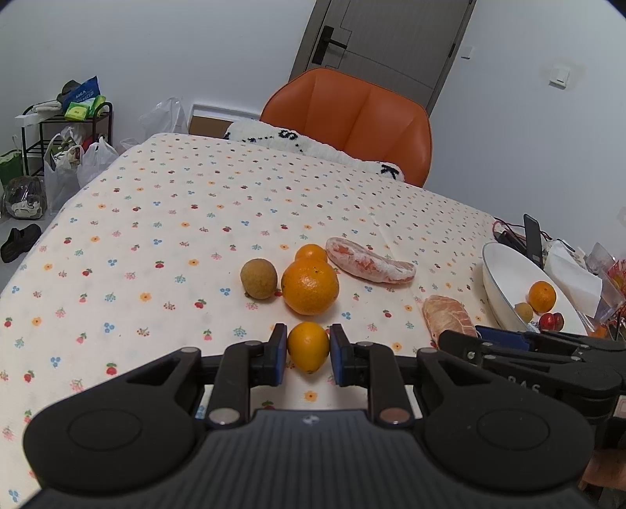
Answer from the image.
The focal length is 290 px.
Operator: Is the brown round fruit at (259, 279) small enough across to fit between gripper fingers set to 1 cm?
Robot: No.
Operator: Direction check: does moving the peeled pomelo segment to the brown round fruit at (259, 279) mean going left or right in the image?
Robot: Left.
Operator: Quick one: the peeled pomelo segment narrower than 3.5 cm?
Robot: Yes.
